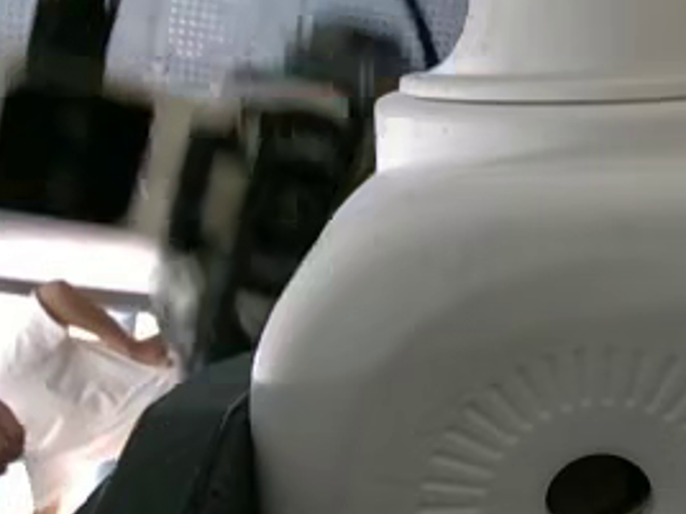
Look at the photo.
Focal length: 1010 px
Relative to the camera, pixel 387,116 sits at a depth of 8 cm.
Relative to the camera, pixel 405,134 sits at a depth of 8 cm.
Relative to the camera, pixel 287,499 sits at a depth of 8 cm.
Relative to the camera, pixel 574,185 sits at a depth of 7 cm.
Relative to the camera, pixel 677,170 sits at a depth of 7 cm.
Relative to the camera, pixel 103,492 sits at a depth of 7 cm.
